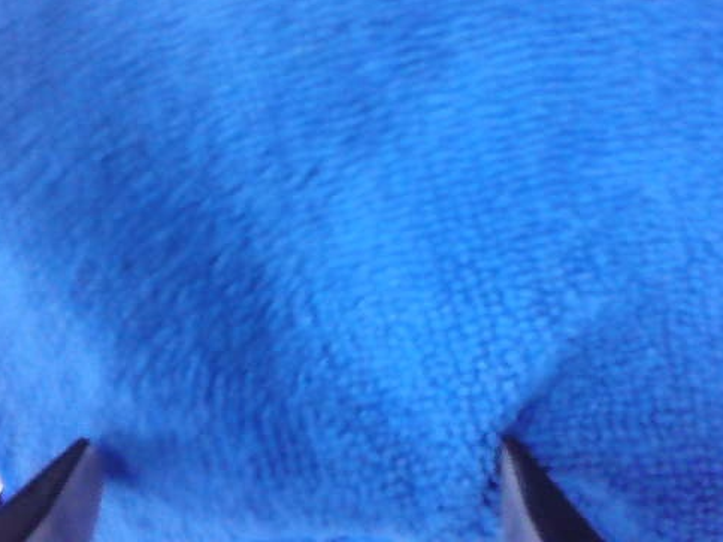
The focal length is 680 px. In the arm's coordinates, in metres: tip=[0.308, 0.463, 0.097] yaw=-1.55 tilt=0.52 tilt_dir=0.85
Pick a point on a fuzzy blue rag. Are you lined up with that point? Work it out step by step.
Fuzzy blue rag: pixel (317, 179)
Where the gripper would land: (313, 428)
Error right in the picture ≈ -0.003 m
Error up in the picture ≈ 0.036 m
Picture right, in the arm's axes = (cos(yaw), sin(yaw)) = (cos(-1.55), sin(-1.55)) = (0.021, -1.000)
Picture up, in the arm's axes = (-sin(yaw), cos(yaw)) = (1.000, 0.021)
Move = error right · picture right + error up · picture up = -0.003 · (0.021, -1.000) + 0.036 · (1.000, 0.021) = (0.036, 0.004) m
Goal = tip + move = (0.308, 0.463) + (0.036, 0.004) = (0.344, 0.467) m
Distance to move = √(0.036² + 0.004²) = 0.036 m
Lined up (within 0.02 m)? 0.036 ≥ 0.02, so no
